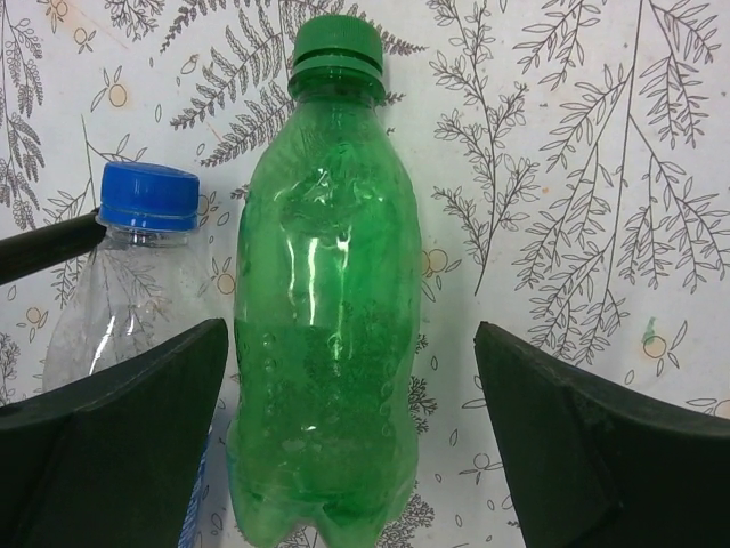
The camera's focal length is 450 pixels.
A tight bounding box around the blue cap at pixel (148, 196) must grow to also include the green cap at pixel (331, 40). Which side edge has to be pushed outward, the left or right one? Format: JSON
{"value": "right"}
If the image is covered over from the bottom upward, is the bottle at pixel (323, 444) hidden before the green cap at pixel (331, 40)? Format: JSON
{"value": "yes"}
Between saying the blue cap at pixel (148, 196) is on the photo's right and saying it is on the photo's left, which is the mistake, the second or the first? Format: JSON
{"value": "the first"}
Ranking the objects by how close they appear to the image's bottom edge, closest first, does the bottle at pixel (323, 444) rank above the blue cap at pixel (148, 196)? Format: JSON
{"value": "yes"}
